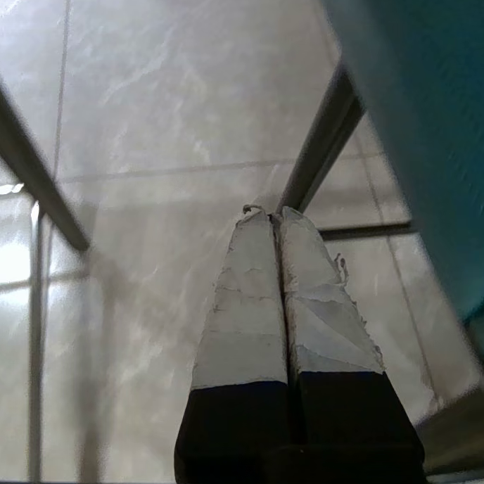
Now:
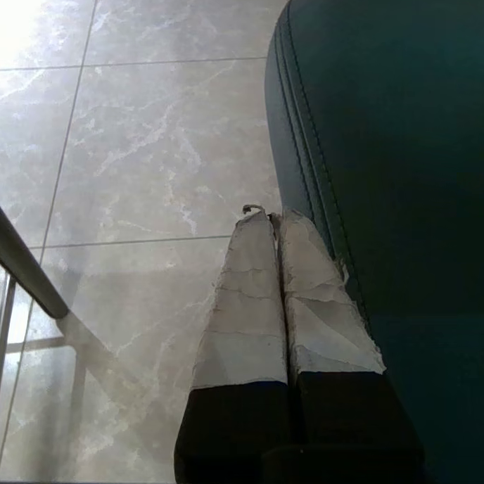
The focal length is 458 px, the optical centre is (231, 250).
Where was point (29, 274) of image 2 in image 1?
[58, 210]
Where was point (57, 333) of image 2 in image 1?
[80, 266]
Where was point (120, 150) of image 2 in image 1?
[122, 78]
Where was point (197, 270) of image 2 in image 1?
[214, 200]
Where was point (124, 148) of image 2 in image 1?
[126, 76]
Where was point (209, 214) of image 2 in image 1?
[221, 144]
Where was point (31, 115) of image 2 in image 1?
[21, 41]
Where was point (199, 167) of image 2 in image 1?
[206, 95]
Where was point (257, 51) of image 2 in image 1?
out of view
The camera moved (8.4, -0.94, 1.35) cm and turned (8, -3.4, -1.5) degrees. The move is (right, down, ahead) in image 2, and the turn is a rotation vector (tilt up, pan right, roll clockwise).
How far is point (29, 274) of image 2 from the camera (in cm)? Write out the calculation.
In image 1: (58, 210)
Lens distortion: small
Without the rotation = (58, 210) rotated by (-8, 3.4, 1.5) degrees = (89, 270)
Disparity in x = 89 − 29 = 60 px
Pixels from centre = 89 − 231 = -142 px
Depth = (focal length × move right − pixels from centre × move ahead) ÷ disparity = (458 × 8.4 − (-142) × 1.35) ÷ 60 = (3847.2 − (-191.7)) ÷ 60 = 4038.9 ÷ 60 = 67.3 cm
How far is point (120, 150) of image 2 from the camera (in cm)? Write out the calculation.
In image 1: (122, 78)
Lens distortion: small
Without the rotation = (122, 78) rotated by (-8, 3.4, 1.5) degrees = (158, 147)
Disparity in x = 158 − 120 = 38 px
Pixels from centre = 158 − 231 = -73 px
Depth = (focal length × move right − pixels from centre × move ahead) ÷ disparity = (458 × 8.4 − (-73) × 1.35) ÷ 38 = (3847.2 − (-98.55)) ÷ 38 = 3945.75 ÷ 38 = 103.8 cm
